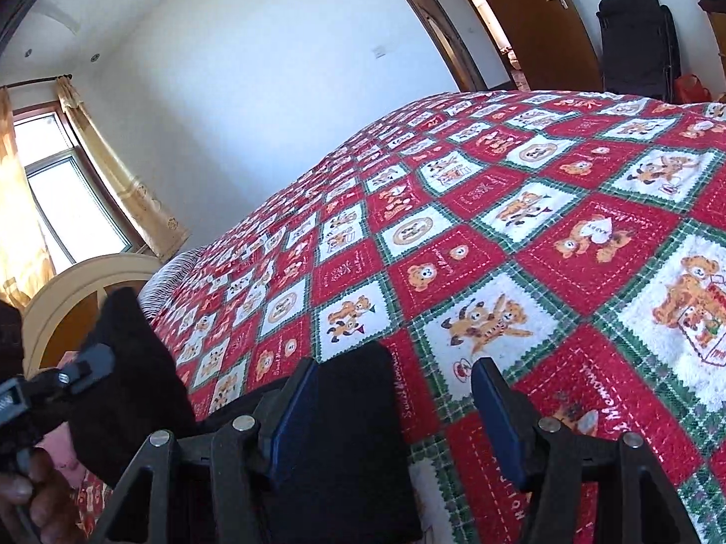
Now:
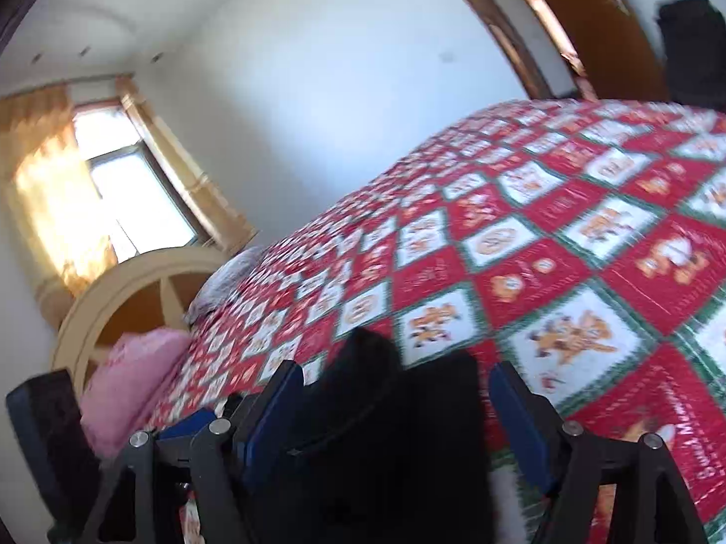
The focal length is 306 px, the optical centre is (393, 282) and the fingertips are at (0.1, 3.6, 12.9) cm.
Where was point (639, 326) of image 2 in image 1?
[555, 309]
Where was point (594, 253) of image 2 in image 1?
[510, 237]
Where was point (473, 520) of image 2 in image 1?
[406, 516]
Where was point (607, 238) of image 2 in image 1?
[524, 222]
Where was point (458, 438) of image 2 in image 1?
[374, 432]
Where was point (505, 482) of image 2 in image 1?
[426, 475]
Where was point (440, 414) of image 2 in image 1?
[354, 410]
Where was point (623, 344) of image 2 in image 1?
[539, 328]
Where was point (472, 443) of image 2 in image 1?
[392, 436]
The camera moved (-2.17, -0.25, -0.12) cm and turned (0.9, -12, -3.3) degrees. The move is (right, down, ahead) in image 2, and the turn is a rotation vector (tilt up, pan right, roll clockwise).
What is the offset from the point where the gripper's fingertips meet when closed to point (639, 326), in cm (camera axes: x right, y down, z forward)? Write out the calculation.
Same point in image 1: (555, 309)
Lens distortion: too large to triangulate
Depth by eye: about 13.5 cm
Right of the camera: about 14.4 cm
Down from the camera: about 2.6 cm
From the fingertips = (right, down, depth) - fingertips = (14.4, 2.6, 13.5) - (0.1, 3.6, 12.9) = (14.3, -1.0, 0.6) cm
Between the fingers? no
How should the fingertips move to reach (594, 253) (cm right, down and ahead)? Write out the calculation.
Same point in image 1: (510, 237)
Lens distortion: too large to triangulate
Depth by eye: about 21.3 cm
Right of the camera: about 16.6 cm
Down from the camera: about -2.4 cm
From the fingertips = (right, down, depth) - fingertips = (16.6, -2.4, 21.3) - (0.1, 3.6, 12.9) = (16.5, -6.0, 8.4) cm
Between the fingers? no
